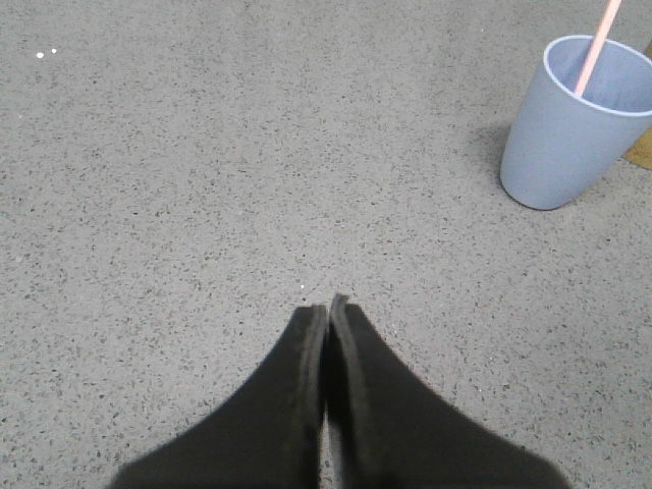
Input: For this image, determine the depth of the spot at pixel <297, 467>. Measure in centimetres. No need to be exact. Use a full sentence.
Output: Relative to the camera, the spot at pixel <297, 467> sits at a depth of 6 centimetres.
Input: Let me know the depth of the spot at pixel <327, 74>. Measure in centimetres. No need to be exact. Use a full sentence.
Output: Along the camera's viewing axis, the spot at pixel <327, 74> is 45 centimetres out.
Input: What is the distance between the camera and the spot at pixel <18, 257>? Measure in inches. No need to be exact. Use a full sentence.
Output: The depth of the spot at pixel <18, 257> is 12 inches.
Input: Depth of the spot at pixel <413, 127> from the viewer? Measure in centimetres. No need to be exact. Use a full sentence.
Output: Relative to the camera, the spot at pixel <413, 127> sits at a depth of 42 centimetres.
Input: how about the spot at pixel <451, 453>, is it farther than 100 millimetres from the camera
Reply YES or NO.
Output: NO
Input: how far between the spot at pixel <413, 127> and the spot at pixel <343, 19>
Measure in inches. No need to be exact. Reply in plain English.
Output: Straight-line distance, the spot at pixel <413, 127> to the spot at pixel <343, 19>: 6 inches.
